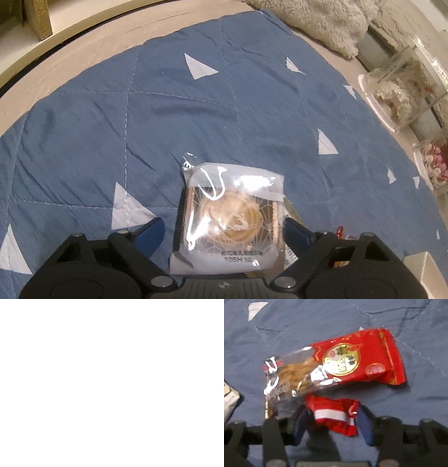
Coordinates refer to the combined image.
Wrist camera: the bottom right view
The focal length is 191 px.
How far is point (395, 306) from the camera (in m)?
0.185
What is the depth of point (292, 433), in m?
0.095
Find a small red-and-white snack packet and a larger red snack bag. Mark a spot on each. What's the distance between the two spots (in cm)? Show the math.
Small red-and-white snack packet: pixel (333, 418), depth ≈ 12.6 cm
Larger red snack bag: pixel (333, 366), depth ≈ 15.3 cm
Gap in the image plane ≈ 3.5 cm
Depth gap = 15.3 - 12.6 = 2.7 cm
Straight-line distance = sqrt(gap in the image plane^2 + depth gap^2) = sqrt(3.5^2 + 2.7^2) = 4.4 cm
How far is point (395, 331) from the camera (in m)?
0.174
